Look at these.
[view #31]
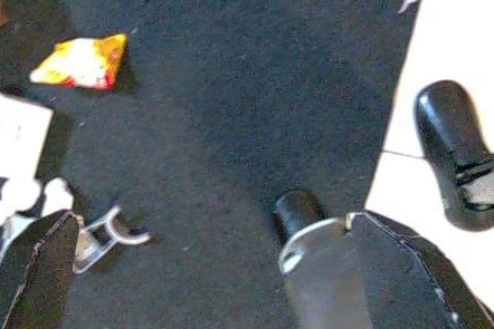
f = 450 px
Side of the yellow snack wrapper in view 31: left.
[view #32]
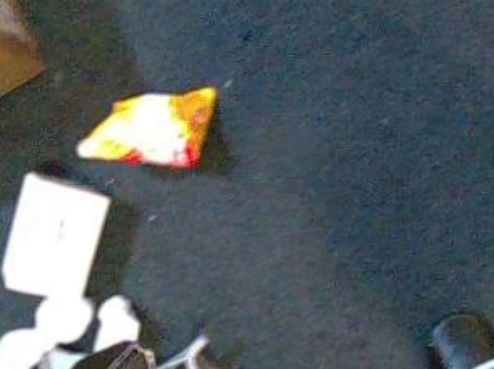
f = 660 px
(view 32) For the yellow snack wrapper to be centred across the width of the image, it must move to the right.
